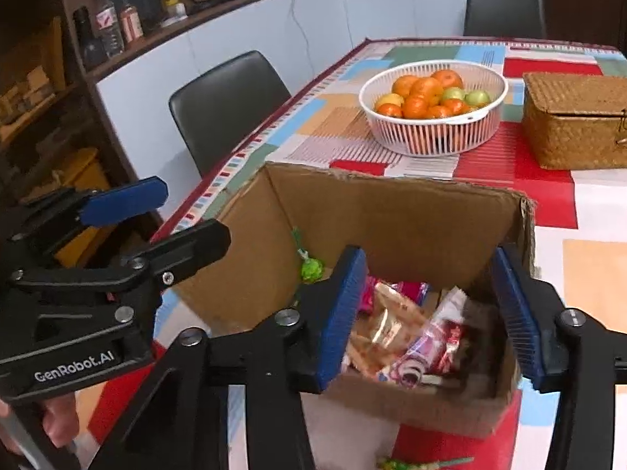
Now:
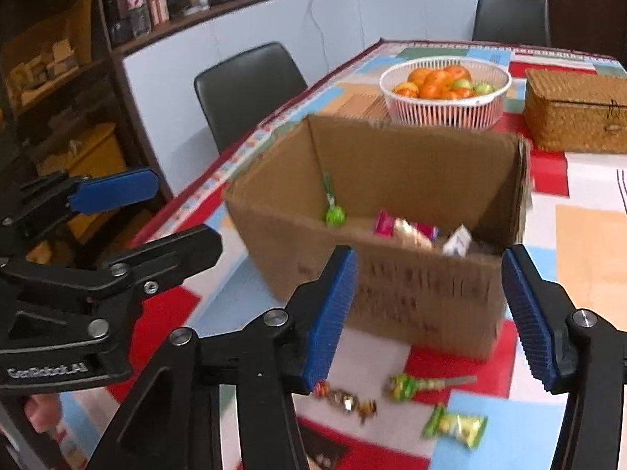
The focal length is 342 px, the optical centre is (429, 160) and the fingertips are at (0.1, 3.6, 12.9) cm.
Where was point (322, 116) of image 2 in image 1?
[282, 166]
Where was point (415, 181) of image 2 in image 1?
[397, 237]
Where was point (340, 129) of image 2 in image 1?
[304, 181]
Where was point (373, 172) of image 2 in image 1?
[347, 226]
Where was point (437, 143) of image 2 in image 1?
[418, 197]
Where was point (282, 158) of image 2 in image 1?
[238, 219]
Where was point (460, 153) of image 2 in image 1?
[451, 205]
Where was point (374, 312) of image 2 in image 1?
[360, 385]
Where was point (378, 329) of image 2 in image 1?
[365, 405]
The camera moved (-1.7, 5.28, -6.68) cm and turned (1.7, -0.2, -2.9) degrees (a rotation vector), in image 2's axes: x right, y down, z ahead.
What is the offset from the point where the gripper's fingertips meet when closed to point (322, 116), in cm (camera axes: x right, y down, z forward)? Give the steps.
Match in image 1: (282, 166)
Lens distortion: small
With the camera's turn undone = (282, 166) rotated by (-1.7, 0.2, 2.9) degrees = (283, 169)
Parallax in y = 169 - 116 = 53 px
Pixels from centre = 169 - 160 = 9 px
Depth = (focal length · move down - pixels from centre · move ahead) / parallax = (342 · 5.28 - 9 · (-6.68)) / 53 = (1805.76 - (-60.12)) / 53 = 1865.88 / 53 = 35.2 cm
Right of the camera ≈ -11.4 cm
Down from the camera ≈ -4.7 cm
Offset = (right, down, depth) - fingertips = (-11.4, -4.7, 35.2) - (0.1, 3.6, 12.9) = (-11.5, -8.3, 22.3) cm
Would the fingertips close on that exact spot? no
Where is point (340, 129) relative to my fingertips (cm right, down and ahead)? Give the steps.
Match in image 1: (304, 181)
Lens distortion: small
With the camera's turn undone = (304, 181) rotated by (-1.7, 0.2, 2.9) degrees = (304, 185)
Parallax in y = 185 - 129 = 56 px
Pixels from centre = 185 - 160 = 25 px
Depth = (focal length · move down - pixels from centre · move ahead) / parallax = (342 · 5.28 - 25 · (-6.68)) / 56 = (1805.76 - (-167)) / 56 = 1972.76 / 56 = 35.2 cm
Right of the camera ≈ -9.4 cm
Down from the camera ≈ -3.3 cm
Offset = (right, down, depth) - fingertips = (-9.4, -3.3, 35.2) - (0.1, 3.6, 12.9) = (-9.5, -6.9, 22.3) cm
Would the fingertips close on that exact spot? no
